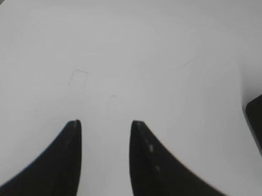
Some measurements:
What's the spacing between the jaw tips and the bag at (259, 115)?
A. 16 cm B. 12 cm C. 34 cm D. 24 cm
C.
